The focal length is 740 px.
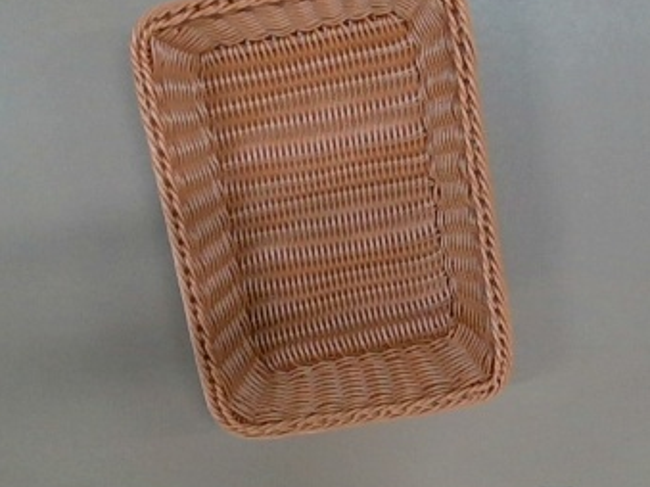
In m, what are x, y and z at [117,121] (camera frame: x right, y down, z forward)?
(-0.167, -0.099, 0.612)

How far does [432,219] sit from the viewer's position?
606mm

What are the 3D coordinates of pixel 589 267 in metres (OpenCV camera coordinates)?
(0.221, 0.020, 0.607)

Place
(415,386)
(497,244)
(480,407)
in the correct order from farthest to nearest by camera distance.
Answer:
(480,407) → (415,386) → (497,244)

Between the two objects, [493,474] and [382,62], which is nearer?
[382,62]

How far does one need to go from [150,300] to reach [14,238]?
125 millimetres

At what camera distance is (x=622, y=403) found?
630 millimetres

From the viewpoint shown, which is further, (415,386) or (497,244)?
(415,386)

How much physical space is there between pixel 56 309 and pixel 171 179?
0.183m

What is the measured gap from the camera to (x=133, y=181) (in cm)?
62.2

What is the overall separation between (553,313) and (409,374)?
133 millimetres

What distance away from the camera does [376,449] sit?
65.6 cm

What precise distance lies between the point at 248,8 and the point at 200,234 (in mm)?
174

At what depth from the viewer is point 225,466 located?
26.39 inches

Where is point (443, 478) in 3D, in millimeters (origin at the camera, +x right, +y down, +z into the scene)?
(106, 209, 657)

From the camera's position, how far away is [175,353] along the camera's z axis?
2.136 feet

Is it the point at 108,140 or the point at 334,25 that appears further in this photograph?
the point at 108,140

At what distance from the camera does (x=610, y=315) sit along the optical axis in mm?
615

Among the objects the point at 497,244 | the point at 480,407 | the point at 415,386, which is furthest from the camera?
the point at 480,407

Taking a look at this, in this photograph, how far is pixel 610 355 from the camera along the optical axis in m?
0.622

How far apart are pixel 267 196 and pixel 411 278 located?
0.137 meters

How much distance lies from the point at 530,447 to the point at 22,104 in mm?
519

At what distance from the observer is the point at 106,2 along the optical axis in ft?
1.942
